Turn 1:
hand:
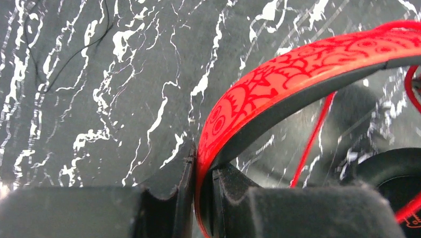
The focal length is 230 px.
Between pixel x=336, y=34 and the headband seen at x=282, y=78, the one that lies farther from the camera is pixel x=336, y=34.
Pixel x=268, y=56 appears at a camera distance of 250mm.
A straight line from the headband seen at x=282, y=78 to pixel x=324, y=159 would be 186mm long.
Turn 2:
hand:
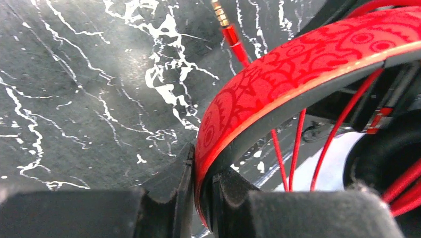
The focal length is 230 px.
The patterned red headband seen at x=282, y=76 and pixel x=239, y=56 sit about 57mm from each other.
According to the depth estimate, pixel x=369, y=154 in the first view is 228mm from the camera.
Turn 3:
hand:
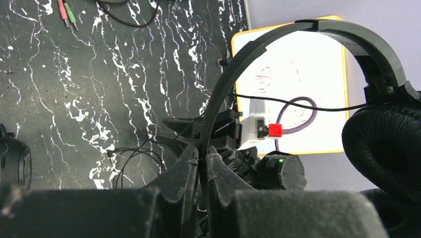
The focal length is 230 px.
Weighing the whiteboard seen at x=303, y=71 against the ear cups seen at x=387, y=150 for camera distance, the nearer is the ear cups.
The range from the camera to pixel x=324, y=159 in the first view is 239mm.
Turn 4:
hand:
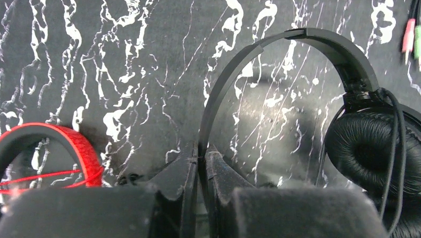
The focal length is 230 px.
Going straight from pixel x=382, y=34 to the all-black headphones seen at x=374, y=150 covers 174mm.
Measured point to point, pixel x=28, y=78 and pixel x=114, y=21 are 151mm apart.
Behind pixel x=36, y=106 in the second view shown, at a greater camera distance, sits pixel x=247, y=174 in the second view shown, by 203mm.
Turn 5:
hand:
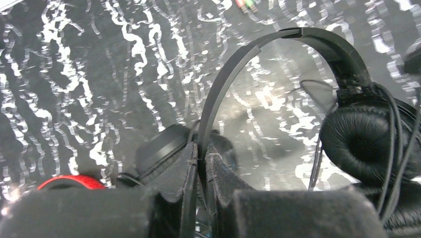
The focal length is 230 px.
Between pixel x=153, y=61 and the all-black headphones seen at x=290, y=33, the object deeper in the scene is pixel x=153, y=61.
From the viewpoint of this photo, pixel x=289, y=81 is 370mm away.
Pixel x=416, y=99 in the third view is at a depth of 138mm.
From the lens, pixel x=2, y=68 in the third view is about 346mm away.
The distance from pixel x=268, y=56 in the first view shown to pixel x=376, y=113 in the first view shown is 120mm.
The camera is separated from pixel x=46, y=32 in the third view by 383mm.
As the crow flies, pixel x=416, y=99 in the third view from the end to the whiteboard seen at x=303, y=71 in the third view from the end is 500mm.
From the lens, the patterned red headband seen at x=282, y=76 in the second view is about 83mm away.
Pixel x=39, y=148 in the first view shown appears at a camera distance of 342mm.
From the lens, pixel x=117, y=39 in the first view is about 299mm away.
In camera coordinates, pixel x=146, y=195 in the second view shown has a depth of 33mm.
